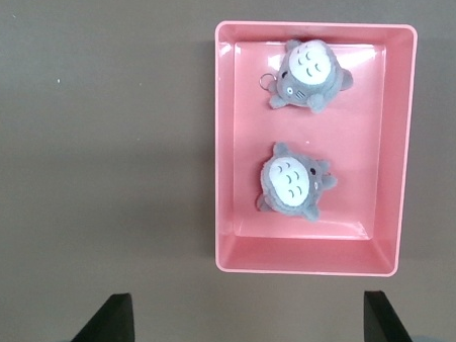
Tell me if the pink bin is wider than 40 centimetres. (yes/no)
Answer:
No
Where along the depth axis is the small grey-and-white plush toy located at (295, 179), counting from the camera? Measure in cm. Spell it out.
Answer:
Fifty-three centimetres
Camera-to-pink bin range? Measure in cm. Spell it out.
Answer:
Fifty-eight centimetres
